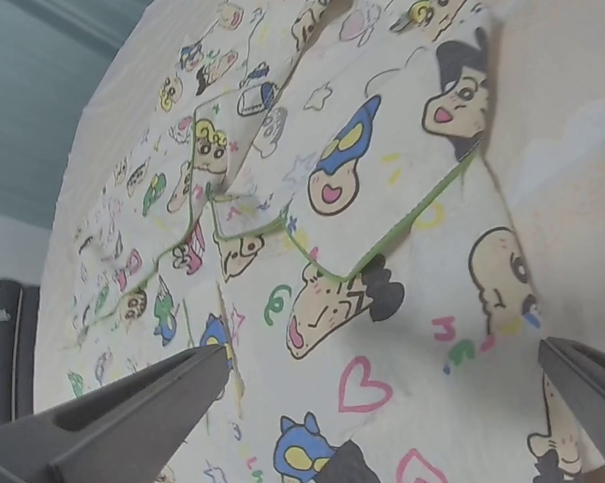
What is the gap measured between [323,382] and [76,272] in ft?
1.823

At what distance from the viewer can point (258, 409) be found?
0.169 metres

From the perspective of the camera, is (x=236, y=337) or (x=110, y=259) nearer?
(x=236, y=337)

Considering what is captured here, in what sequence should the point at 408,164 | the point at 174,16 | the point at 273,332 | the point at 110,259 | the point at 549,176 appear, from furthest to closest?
the point at 174,16 > the point at 110,259 > the point at 273,332 > the point at 408,164 > the point at 549,176

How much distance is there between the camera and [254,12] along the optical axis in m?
0.277

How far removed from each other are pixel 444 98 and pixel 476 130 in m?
0.018

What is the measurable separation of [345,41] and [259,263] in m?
0.147

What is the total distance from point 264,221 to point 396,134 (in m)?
0.095

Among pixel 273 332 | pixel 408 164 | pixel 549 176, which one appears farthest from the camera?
pixel 273 332

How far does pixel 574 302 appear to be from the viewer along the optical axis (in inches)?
3.48

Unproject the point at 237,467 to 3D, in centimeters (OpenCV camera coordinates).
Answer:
(-4.0, 12.5, 18.0)

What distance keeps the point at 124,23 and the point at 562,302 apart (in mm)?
1842

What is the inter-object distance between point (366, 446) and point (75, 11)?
186.9 cm

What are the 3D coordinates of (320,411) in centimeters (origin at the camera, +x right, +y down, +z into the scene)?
(0.5, 7.2, 14.1)

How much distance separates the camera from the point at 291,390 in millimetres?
153

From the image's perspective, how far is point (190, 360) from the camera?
89 millimetres

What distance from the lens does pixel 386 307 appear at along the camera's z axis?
0.126 metres

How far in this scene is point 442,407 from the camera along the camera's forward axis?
11.2cm

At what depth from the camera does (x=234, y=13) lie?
0.986ft

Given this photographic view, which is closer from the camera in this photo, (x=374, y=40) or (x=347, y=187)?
(x=347, y=187)

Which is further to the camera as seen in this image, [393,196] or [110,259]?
[110,259]

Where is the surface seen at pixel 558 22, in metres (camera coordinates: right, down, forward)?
(0.106, -0.090, 0.099)

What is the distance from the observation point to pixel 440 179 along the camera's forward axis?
117mm
